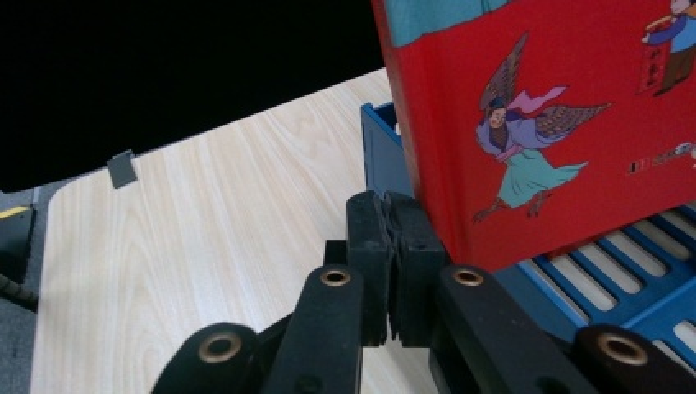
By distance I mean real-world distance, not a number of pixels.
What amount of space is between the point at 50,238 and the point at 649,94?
392 mm

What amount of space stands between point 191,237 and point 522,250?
249mm

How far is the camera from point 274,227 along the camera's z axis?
0.929 ft

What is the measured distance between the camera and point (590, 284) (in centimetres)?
23.0

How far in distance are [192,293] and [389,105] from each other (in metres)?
0.188

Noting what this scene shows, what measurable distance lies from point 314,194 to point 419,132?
22.3cm

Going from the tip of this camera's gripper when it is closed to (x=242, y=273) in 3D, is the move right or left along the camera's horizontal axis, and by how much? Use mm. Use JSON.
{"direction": "left", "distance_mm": 85}

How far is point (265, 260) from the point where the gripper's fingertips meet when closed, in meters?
0.172

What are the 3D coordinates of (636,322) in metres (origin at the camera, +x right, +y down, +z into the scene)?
(0.171, 0.075, 0.209)

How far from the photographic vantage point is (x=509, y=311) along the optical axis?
0.061 meters

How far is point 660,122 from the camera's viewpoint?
0.326 feet

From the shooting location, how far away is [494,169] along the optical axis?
0.093 m

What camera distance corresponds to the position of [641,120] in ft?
0.316

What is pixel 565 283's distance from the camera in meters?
0.229

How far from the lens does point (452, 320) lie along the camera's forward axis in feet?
0.208

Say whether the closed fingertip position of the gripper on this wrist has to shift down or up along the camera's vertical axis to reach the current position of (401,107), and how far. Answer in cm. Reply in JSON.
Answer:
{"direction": "up", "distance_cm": 2.8}

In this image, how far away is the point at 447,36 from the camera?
75 millimetres

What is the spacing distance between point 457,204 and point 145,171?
0.333 m

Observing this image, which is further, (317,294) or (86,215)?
(86,215)

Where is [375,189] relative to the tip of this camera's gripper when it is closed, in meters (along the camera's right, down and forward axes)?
(0.012, -0.011, 0.150)

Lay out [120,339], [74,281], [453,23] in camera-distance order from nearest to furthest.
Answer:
[453,23] < [120,339] < [74,281]

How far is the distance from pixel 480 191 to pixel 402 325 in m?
0.041

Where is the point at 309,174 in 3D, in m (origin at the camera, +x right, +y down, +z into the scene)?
(-0.034, -0.019, 0.318)

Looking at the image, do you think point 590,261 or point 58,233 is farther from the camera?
point 58,233

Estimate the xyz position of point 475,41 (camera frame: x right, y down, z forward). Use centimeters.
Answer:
(2.8, -3.3, 7.7)

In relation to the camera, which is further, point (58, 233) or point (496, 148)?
point (58, 233)

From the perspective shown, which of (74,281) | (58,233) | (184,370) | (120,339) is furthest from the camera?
(58,233)
